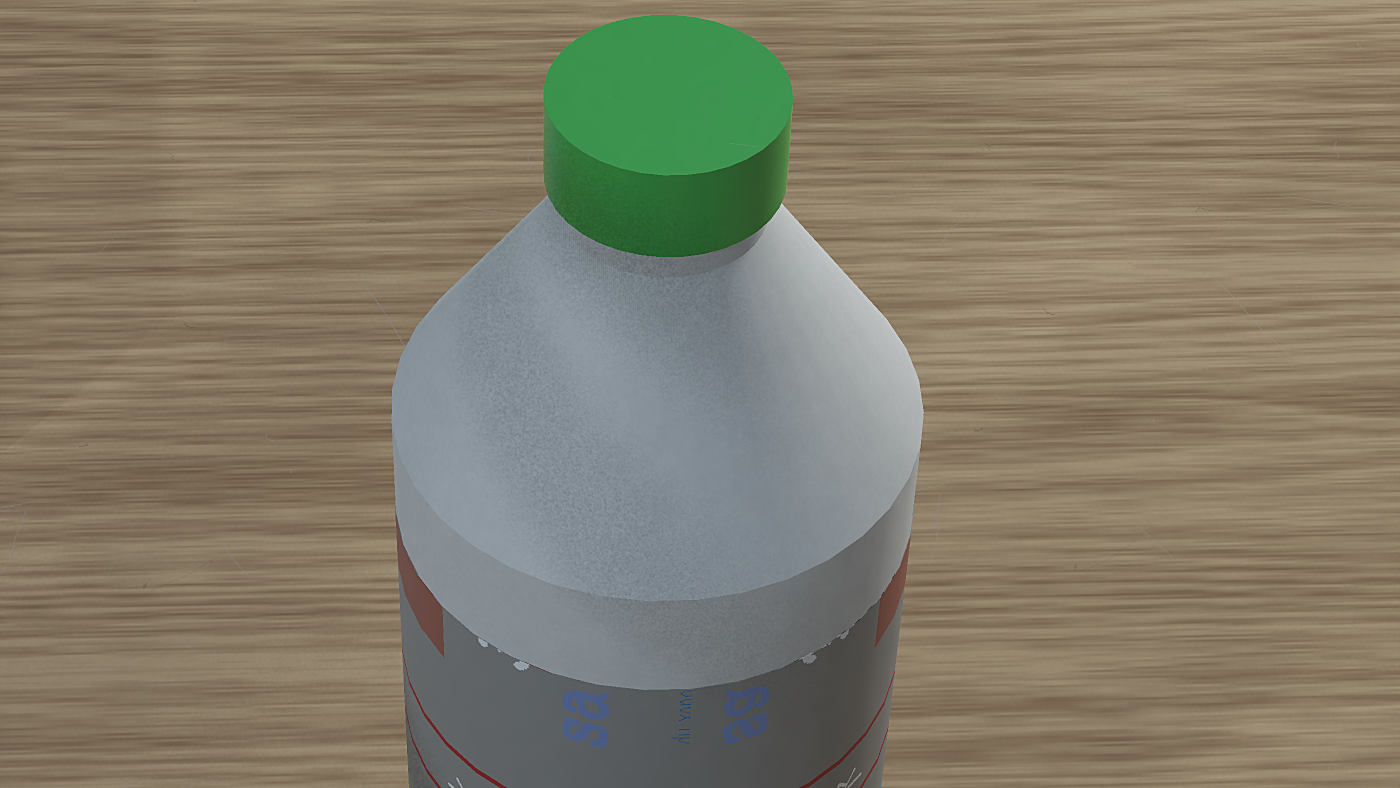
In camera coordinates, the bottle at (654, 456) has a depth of 397 mm.
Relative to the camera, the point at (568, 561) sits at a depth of 402 mm.
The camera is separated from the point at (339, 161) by 639 mm.
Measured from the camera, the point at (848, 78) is 663 mm away.
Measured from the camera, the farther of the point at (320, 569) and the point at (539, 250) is the point at (320, 569).
